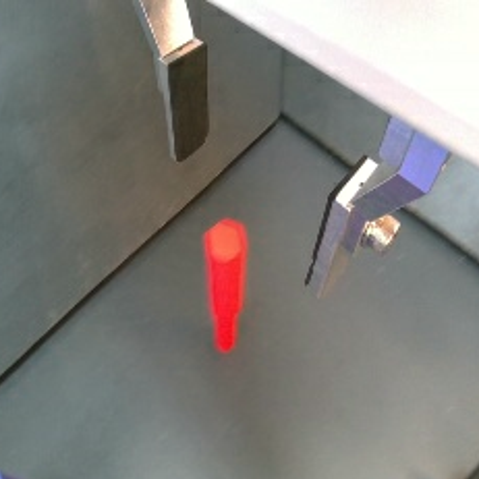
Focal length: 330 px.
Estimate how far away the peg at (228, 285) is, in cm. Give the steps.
Real span: about 2.2 cm
Edges: (208, 285), (243, 285)
Apparent span = 243 - 208 = 35 px
Distance = focal length * real span / apparent span = 330 * 2.2 / 35 = 20.7 cm
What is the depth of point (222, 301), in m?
0.209
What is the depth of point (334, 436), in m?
0.235
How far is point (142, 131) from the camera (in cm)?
29.4
